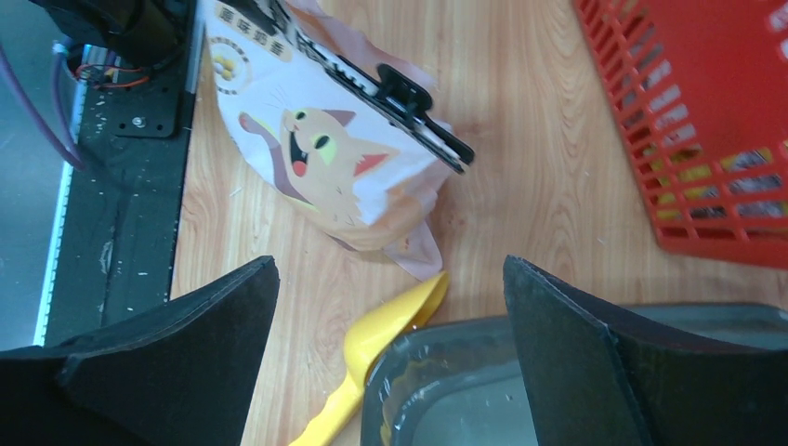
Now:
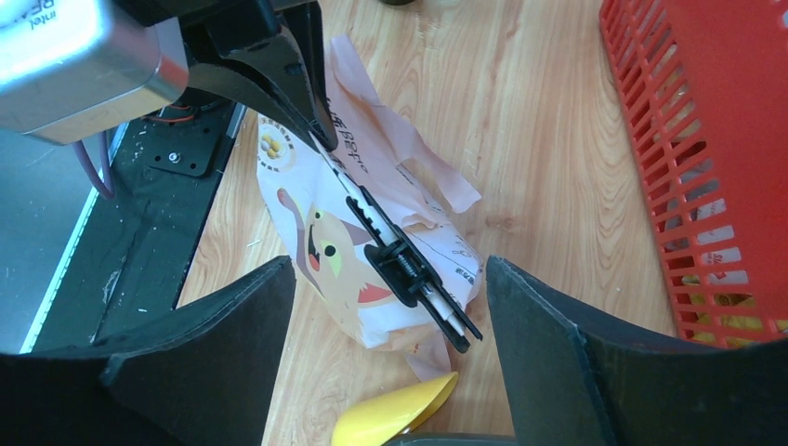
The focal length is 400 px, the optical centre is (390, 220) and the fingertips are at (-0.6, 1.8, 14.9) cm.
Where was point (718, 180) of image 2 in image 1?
[662, 43]
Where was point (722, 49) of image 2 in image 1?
out of view
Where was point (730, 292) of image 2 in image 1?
[682, 148]
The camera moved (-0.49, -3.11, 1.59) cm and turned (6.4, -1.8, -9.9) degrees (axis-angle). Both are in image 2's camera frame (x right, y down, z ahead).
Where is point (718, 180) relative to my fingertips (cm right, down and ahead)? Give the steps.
Same point in image 1: (662, 43)
Lens distortion: small
With the camera's turn undone = (662, 43) rotated by (-6.4, 1.8, 9.9) degrees = (693, 139)
Shift in y = 139 - 180 = -41 px
Pixels from centre = 139 - 220 = -81 px
Depth = (focal length * move down - pixels from centre * move ahead) / shift = (400 * (-3.11) - (-81) * 1.59) / (-41) = (-1244 - (-128.79)) / (-41) = -1115.21 / (-41) = 27.2 cm
Right of the camera ≈ 22.7 cm
Down from the camera ≈ -2.8 cm
From the fingertips = (right, down, depth) - fingertips = (22.7, -2.8, 27.2) - (-0.6, 1.8, 14.9) = (23.3, -4.6, 12.3) cm
Would the fingertips close on that exact spot? no
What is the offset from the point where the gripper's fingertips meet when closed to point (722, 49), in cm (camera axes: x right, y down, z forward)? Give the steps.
Same point in image 1: out of view, so can't triangulate
Estimated depth ≈ 24.6 cm
Right of the camera ≈ 20.7 cm
Down from the camera ≈ -10.7 cm
From the fingertips = (right, down, depth) - fingertips = (20.7, -10.7, 24.6) - (-0.6, 1.8, 14.9) = (21.3, -12.5, 9.7) cm
Would the fingertips close on that exact spot? no
